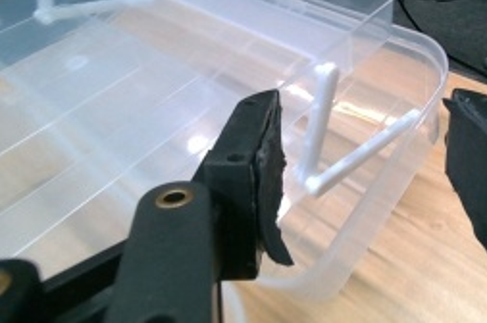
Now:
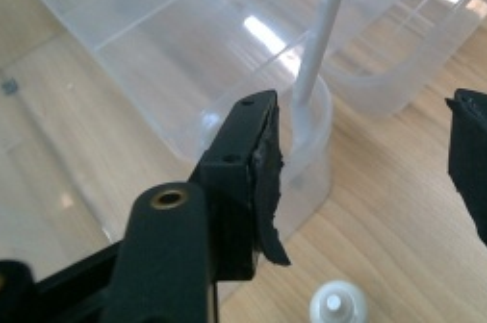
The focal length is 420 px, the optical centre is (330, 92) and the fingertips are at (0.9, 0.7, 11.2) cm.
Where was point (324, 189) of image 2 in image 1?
out of view
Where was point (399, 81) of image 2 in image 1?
[342, 250]
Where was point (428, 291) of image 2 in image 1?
out of view
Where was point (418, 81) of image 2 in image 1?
[361, 246]
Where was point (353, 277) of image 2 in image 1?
out of view
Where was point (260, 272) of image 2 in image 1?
out of view
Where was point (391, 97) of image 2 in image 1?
[335, 271]
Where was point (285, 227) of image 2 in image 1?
out of view
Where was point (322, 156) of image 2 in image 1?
out of view
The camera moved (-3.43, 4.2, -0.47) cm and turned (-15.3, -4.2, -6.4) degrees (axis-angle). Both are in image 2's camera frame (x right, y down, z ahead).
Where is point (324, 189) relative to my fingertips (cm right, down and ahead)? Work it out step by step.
In image 1: out of view, so can't triangulate
Depth ≈ 28.6 cm
Right of the camera = (x − centre x) × depth ÷ focal length = (324 − 330) × 28.6 ÷ 420 = -0.4 cm
Down from the camera = (y − centre y) × depth ÷ focal length = (189 − 92) × 28.6 ÷ 420 = 6.6 cm
Offset = (right, down, depth) − fingertips = (-0.4, 6.6, 28.6) − (0.9, 0.7, 11.2) = (-1.3, 5.9, 17.4) cm
Between the fingers? no
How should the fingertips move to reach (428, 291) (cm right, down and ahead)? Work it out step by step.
In image 1: out of view, so can't triangulate
Depth ≈ 26.3 cm
Right of the camera ≈ 6.2 cm
Down from the camera ≈ 12.6 cm
Offset = (right, down, depth) − fingertips = (6.2, 12.6, 26.3) − (0.9, 0.7, 11.2) = (5.3, 11.9, 15.1) cm
Between the fingers? no
